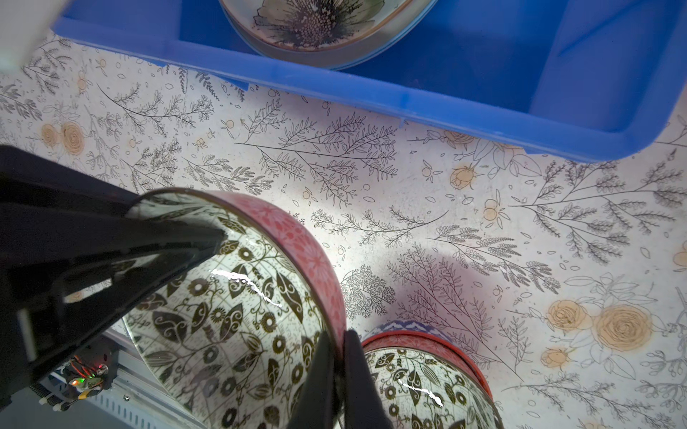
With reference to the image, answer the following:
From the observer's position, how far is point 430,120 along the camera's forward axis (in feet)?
0.40

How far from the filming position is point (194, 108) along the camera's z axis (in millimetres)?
262

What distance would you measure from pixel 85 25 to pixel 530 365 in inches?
16.93

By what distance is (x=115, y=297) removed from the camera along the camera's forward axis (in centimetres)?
10.6

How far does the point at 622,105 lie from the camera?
0.11 metres

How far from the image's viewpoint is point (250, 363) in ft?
0.46

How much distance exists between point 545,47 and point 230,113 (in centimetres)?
27.8

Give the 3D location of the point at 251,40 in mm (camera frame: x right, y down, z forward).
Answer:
(-69, -123, 189)

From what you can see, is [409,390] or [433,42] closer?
[433,42]

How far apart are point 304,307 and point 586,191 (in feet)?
0.77

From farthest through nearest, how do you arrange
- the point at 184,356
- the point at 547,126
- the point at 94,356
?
the point at 94,356 > the point at 184,356 > the point at 547,126

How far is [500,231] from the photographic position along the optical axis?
8.32 inches

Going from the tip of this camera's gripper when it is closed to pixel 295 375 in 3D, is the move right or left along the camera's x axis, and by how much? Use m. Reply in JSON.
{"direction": "left", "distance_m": 0.022}

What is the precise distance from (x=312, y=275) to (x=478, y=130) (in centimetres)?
10.3

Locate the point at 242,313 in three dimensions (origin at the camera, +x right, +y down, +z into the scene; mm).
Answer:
(-60, 60, 149)

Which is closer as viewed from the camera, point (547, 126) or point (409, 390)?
point (547, 126)

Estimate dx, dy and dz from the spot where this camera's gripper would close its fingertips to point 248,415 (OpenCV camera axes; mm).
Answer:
(-45, 48, 28)

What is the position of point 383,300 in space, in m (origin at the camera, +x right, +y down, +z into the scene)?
(0.045, 0.087, 0.245)

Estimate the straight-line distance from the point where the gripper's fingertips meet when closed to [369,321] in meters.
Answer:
0.17

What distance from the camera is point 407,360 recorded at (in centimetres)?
22.0

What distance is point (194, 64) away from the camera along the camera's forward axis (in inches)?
5.79

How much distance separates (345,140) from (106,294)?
0.19 m

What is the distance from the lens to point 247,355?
14.3 cm

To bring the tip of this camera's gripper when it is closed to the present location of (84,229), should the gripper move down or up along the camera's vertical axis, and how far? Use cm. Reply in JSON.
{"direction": "up", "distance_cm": 4.4}

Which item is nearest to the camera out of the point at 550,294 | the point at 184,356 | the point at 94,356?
the point at 184,356

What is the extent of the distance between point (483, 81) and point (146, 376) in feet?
1.71
